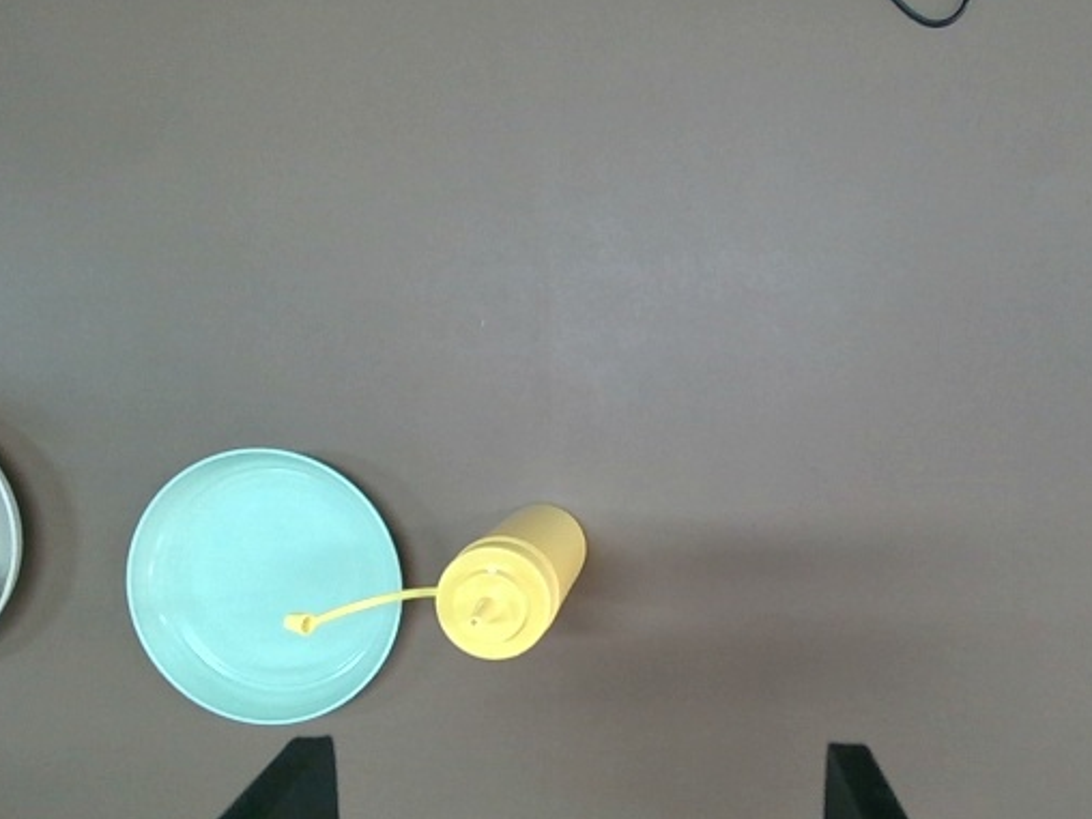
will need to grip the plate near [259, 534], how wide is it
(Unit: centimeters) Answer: Roughly 19.2 centimeters
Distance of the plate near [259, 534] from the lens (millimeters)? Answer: Roughly 599 millimeters
